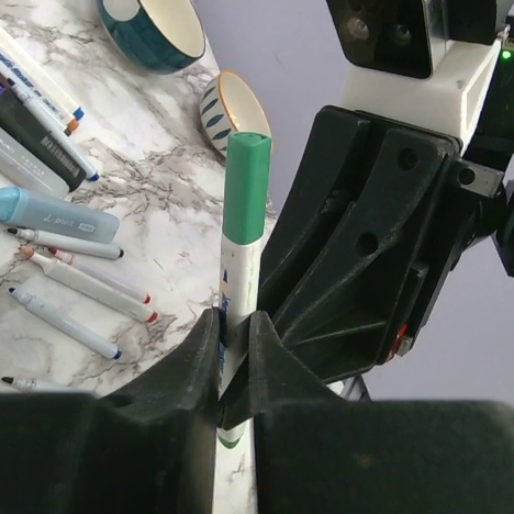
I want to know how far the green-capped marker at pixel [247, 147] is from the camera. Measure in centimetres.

Around 11.4 centimetres.

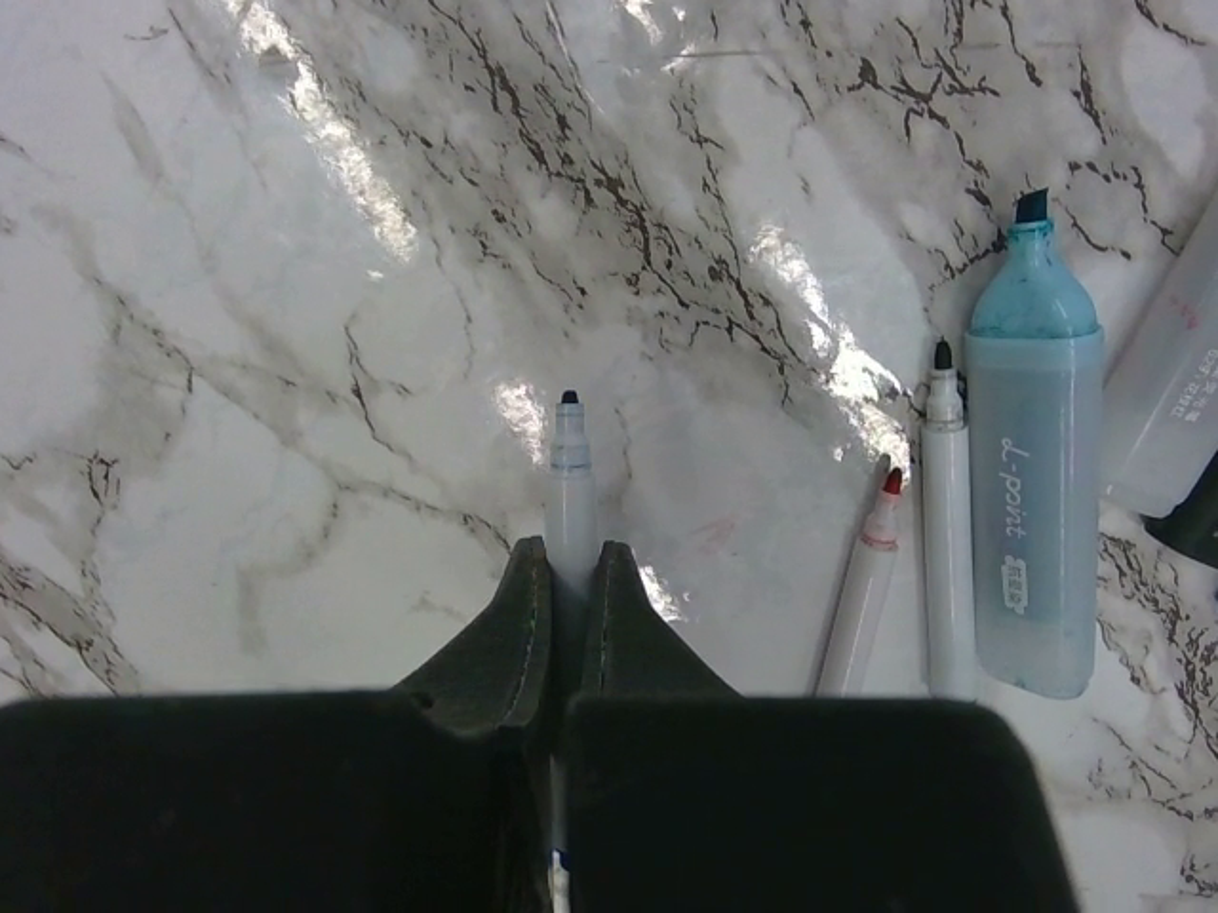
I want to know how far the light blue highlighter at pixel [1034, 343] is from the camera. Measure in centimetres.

Around 13.3 centimetres.

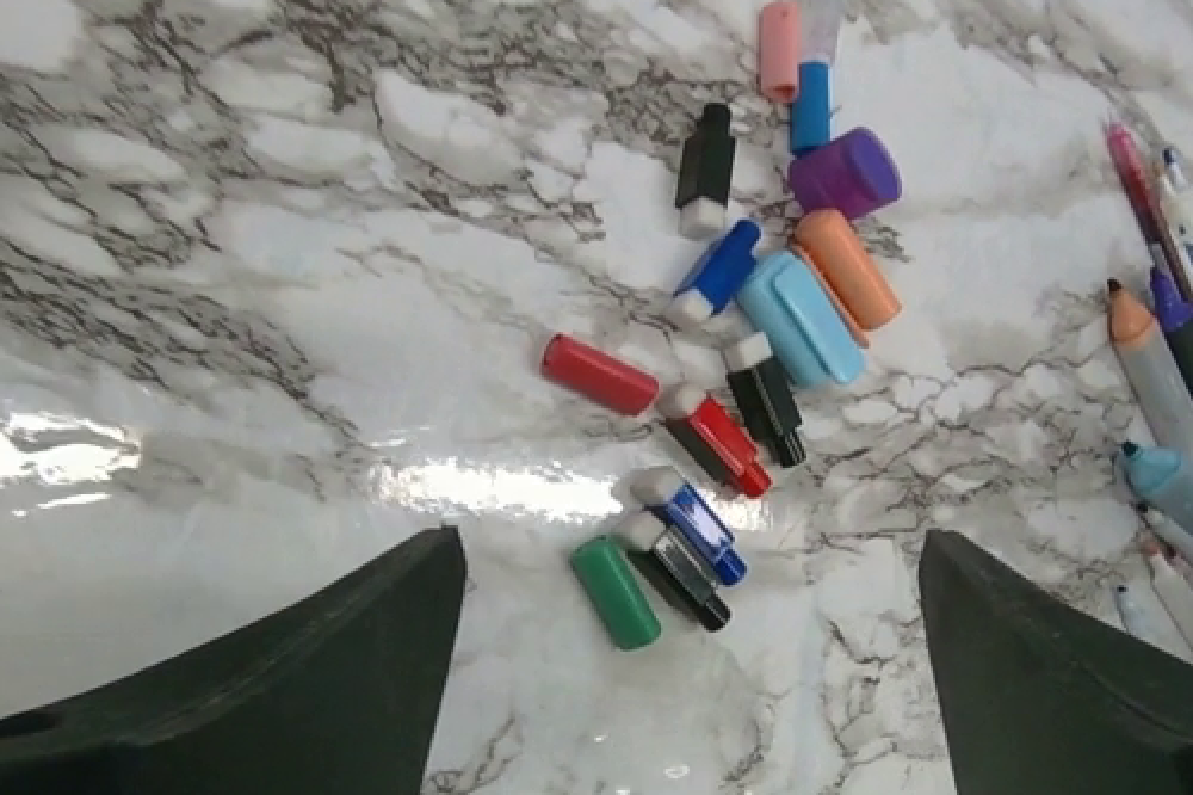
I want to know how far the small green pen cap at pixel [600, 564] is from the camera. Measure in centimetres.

Around 24.5 centimetres.

